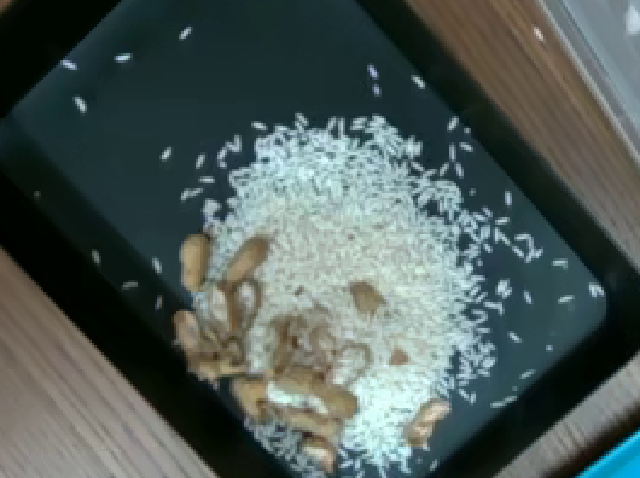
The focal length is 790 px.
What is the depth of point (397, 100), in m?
0.346
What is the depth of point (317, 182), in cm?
35.0
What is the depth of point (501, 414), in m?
0.364
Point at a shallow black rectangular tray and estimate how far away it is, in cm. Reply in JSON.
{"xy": [20, 162], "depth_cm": 35.0}
